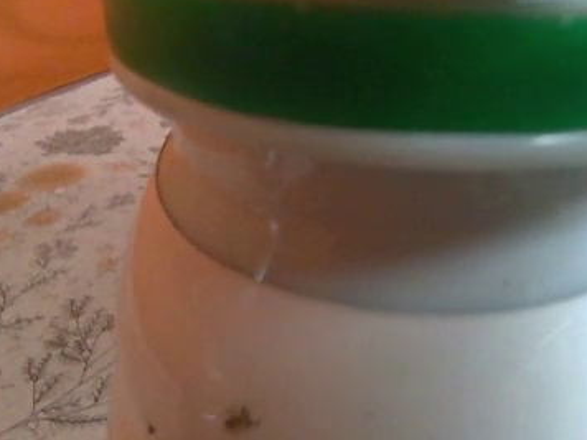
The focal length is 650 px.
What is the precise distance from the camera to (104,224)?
1.283 feet

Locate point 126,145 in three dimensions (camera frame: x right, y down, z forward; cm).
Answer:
(-12.0, -5.4, 48.9)

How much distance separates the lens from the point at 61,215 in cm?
40.3

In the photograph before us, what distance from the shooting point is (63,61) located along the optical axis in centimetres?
65.8

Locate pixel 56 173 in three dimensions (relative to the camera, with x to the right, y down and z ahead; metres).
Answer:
(-0.156, -0.031, 0.453)

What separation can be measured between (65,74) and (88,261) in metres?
0.364

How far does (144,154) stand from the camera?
477 millimetres

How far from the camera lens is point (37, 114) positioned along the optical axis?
0.550 m

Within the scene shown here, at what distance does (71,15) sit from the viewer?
2.144ft

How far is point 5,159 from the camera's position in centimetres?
47.7

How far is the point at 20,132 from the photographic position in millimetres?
516

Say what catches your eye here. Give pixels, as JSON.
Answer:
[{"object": "white bottle", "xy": [401, 432]}]
